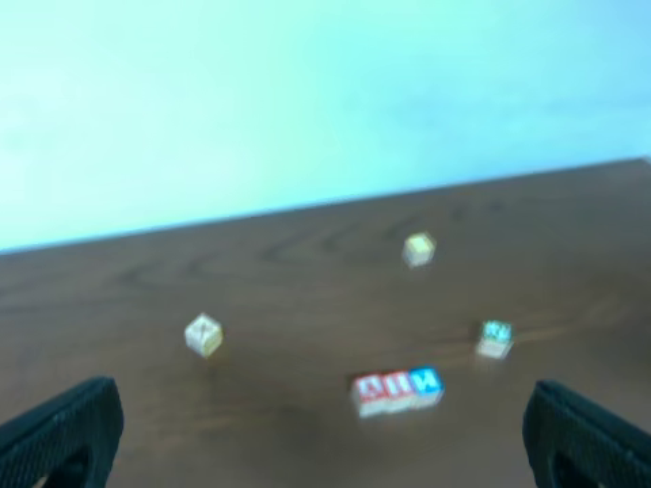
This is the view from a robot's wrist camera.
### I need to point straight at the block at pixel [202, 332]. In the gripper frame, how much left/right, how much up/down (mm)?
The alignment correction needed for the block at pixel [202, 332] in the tool frame is 134 millimeters to the left and 241 millimeters down.

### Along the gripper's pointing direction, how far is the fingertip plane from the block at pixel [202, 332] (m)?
The forward distance from the fingertips along the gripper's axis to the block at pixel [202, 332] is 0.338 meters.

